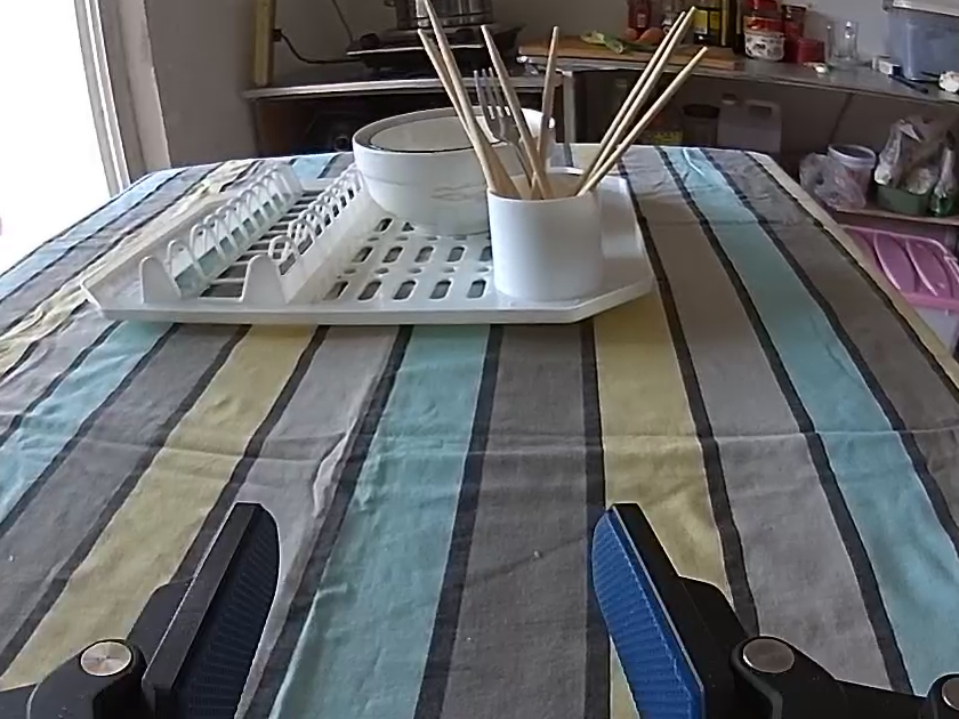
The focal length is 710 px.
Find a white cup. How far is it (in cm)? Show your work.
Location: (546, 244)
Edge pixels: (492, 249), (601, 244)
Size in pixels = √((601 − 492)² + (249 − 244)²) = 109 px
Actual size ≈ 6.3 cm
Distance = focal length × actual size / size in pixels = 710 × 6.3 / 109 = 41.0 cm
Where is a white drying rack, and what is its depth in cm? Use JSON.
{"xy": [292, 281], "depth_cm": 44.4}
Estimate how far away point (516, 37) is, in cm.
169.3
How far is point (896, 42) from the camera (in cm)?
125.5
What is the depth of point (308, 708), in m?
0.19
